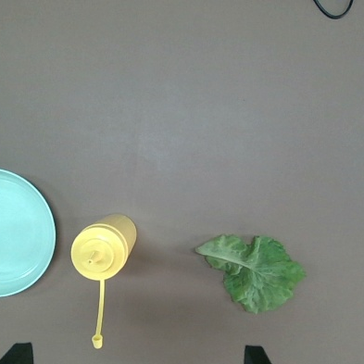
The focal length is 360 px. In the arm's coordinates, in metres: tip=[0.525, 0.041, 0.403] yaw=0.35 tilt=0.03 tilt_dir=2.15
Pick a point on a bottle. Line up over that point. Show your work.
Bottle: at (104, 247)
Where the gripper would land: (159, 240)
Error right in the image ~ -0.058 m
Error up in the image ~ 0.014 m
Image right, in the arm's axes = (cos(yaw), sin(yaw)) = (cos(0.35), sin(0.35)) = (0.939, 0.343)
Image up, in the arm's axes = (-sin(yaw), cos(yaw)) = (-0.343, 0.939)
Move = error right * image right + error up * image up = -0.058 * (0.939, 0.343) + 0.014 * (-0.343, 0.939) = (-0.059, -0.007) m
New position = tip + move = (0.525, 0.041) + (-0.059, -0.007) = (0.466, 0.034) m
Distance to move = sqrt((-0.059)**2 + (-0.007)**2) = 0.059 m
Lined up before moving (within 0.02 m)? 0.059 >= 0.02, so no
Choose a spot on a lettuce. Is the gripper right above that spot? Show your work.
Lettuce: at (257, 270)
Where the gripper would land: (159, 240)
Error right in the image ~ 0.152 m
Error up in the image ~ -0.048 m
Image right, in the arm's axes = (cos(yaw), sin(yaw)) = (cos(0.35), sin(0.35)) = (0.939, 0.343)
Image up, in the arm's axes = (-sin(yaw), cos(yaw)) = (-0.343, 0.939)
Move = error right * image right + error up * image up = 0.152 * (0.939, 0.343) + (-0.048) * (-0.343, 0.939) = (0.159, 0.007) m
New position = tip + move = (0.525, 0.041) + (0.159, 0.007) = (0.684, 0.048) m
Distance to move = sqrt(0.159**2 + 0.007**2) = 0.159 m
Lined up (within 0.02 m)? 0.159 >= 0.02, so no
